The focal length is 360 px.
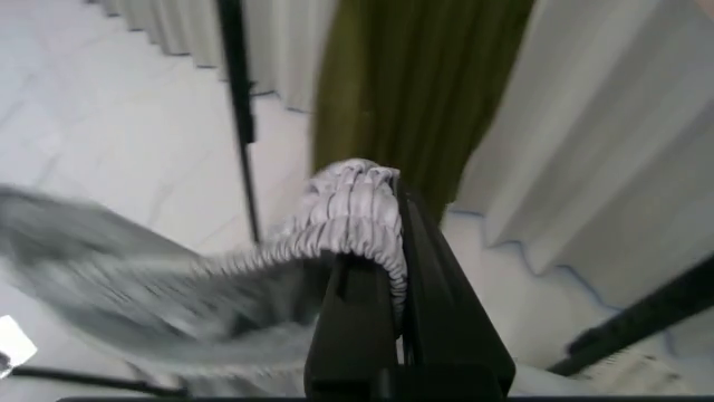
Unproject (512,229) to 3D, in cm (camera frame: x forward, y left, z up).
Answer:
(117.0, -51.4, -9.7)

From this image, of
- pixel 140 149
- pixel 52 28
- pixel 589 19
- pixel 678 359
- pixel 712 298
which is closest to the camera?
pixel 712 298

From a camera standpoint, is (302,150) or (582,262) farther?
(302,150)

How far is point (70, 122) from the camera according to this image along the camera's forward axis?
138.3 cm

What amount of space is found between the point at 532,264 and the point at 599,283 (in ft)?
0.684

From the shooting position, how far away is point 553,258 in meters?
1.112

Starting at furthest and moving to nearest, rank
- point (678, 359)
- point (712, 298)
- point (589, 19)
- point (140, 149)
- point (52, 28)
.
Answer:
point (52, 28) → point (140, 149) → point (678, 359) → point (589, 19) → point (712, 298)

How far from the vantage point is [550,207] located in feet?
3.524

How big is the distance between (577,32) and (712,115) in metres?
0.325

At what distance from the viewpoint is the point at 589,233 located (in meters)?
1.042

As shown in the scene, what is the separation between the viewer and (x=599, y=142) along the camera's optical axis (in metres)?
0.902

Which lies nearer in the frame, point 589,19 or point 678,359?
point 589,19

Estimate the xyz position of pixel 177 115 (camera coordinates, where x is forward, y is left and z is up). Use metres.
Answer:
(1.491, 0.733, 0.348)

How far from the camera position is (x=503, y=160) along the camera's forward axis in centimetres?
111.3

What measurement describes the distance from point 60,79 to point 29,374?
1290 millimetres

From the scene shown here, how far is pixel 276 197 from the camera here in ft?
4.158

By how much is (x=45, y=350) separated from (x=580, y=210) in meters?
1.413

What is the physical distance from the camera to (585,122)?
2.890 feet

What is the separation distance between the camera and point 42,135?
131.1cm

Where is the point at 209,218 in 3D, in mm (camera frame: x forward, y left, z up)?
(1177, 475, -61)

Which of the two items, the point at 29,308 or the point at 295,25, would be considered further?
the point at 295,25

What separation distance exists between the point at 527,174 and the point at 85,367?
4.093 feet

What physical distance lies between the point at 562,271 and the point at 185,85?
171.0 centimetres
